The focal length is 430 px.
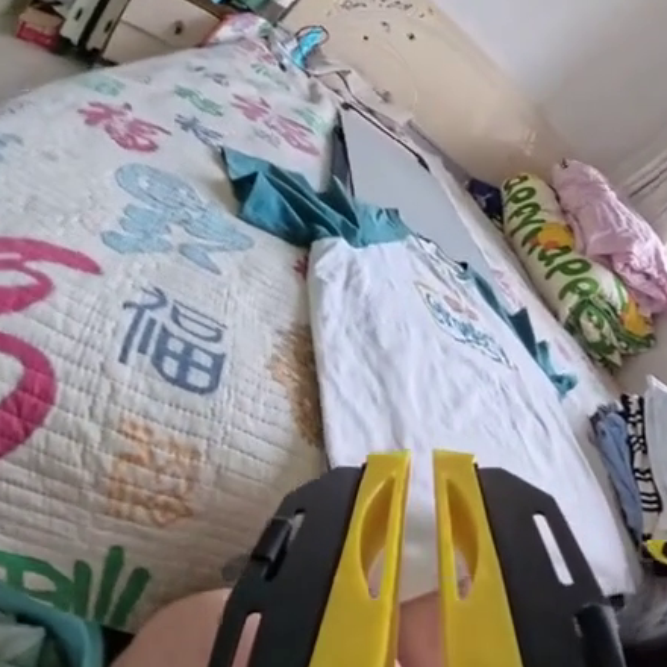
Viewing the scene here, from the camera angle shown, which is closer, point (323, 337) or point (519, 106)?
point (323, 337)

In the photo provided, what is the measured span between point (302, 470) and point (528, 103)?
3522 millimetres

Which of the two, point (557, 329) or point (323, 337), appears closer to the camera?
point (323, 337)

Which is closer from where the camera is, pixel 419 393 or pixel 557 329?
pixel 419 393

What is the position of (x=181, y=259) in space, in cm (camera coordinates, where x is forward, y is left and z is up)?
(53.8, 19.3, 9.8)

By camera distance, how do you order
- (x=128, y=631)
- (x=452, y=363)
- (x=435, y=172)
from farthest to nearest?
(x=435, y=172) → (x=452, y=363) → (x=128, y=631)

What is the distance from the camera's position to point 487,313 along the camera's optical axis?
1.078m

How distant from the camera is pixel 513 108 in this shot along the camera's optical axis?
2965 millimetres

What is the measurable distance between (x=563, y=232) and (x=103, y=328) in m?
2.586

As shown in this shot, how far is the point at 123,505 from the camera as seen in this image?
344 millimetres

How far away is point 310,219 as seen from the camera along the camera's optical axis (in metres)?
0.796

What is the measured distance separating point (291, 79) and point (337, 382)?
1893 millimetres

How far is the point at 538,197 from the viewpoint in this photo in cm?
267.0

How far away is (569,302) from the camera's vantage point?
210.0 cm

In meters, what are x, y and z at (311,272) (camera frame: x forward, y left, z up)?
(0.704, 0.037, 0.100)

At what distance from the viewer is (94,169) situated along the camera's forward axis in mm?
548

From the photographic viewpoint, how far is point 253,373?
462 millimetres

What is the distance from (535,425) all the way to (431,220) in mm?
849

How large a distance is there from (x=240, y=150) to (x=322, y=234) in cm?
30.3

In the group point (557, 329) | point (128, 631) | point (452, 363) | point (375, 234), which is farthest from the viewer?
point (557, 329)

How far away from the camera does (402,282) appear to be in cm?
85.4

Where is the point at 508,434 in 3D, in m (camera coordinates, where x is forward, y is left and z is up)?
(0.695, -0.309, -0.171)

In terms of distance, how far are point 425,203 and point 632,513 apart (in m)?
1.252
